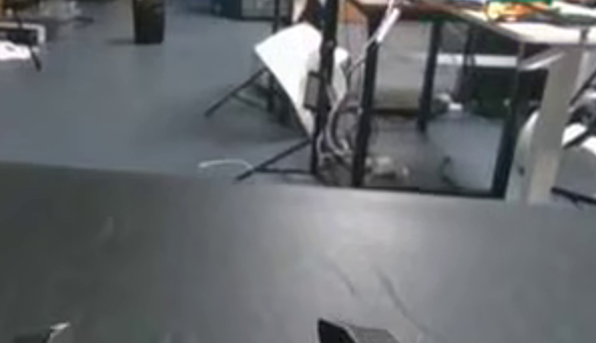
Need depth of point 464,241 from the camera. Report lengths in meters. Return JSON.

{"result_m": 0.56}

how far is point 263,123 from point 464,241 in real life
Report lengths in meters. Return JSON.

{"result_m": 2.92}

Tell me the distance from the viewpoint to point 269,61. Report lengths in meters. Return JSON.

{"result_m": 3.26}

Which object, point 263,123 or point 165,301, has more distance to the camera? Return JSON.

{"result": "point 263,123"}

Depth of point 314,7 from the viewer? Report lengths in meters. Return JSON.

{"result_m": 3.97}

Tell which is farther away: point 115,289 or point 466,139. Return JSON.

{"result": "point 466,139"}

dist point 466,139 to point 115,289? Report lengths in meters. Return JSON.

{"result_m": 3.14}

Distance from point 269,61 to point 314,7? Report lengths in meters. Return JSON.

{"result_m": 0.85}

